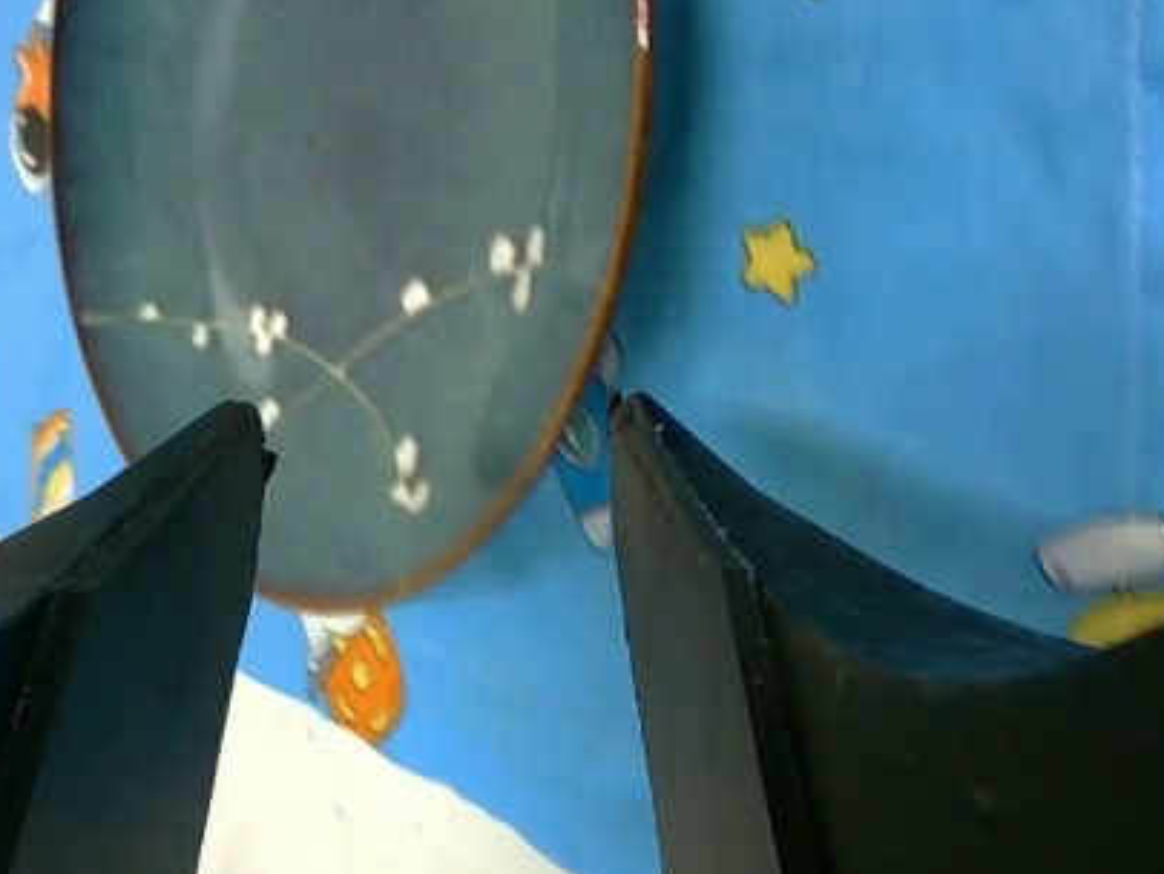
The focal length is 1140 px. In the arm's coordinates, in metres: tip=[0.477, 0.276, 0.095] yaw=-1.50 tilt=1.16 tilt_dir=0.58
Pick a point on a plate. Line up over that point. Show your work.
Plate: at (349, 33)
Where the gripper would land: (706, 404)
Offset right in the picture ≈ -0.085 m
Offset up in the picture ≈ 0.077 m
Picture right, in the arm's axes = (cos(yaw), sin(yaw)) = (cos(-1.50), sin(-1.50)) = (0.071, -0.997)
Picture up, in the arm's axes = (-sin(yaw), cos(yaw)) = (0.997, 0.071)
Move = offset right · picture right + offset up · picture up = -0.085 · (0.071, -0.997) + 0.077 · (0.997, 0.071) = (0.071, 0.090) m
Target = tip + move = (0.477, 0.276) + (0.071, 0.090) = (0.548, 0.366) m
Distance to move = √(0.071² + 0.090²) = 0.115 m
Lined up to begin with (within 0.02 m)? 0.115 ≥ 0.02, so no
